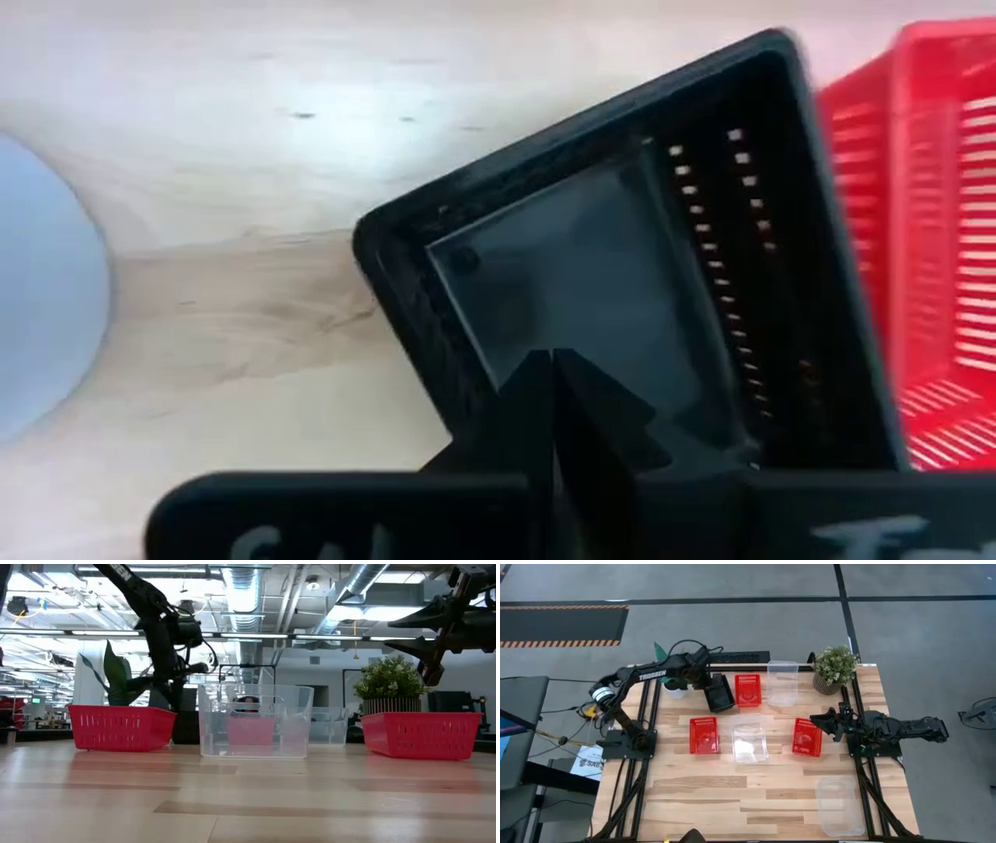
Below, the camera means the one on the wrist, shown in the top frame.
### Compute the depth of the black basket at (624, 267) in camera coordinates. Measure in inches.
Roughly 7 inches

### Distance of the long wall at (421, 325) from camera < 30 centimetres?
Yes

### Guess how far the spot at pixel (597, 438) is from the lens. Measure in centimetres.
Roughly 7 centimetres

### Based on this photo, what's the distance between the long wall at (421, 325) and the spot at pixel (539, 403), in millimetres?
Roughly 44 millimetres

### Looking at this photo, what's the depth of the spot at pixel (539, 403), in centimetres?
Roughly 8 centimetres

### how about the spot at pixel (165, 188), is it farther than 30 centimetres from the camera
No

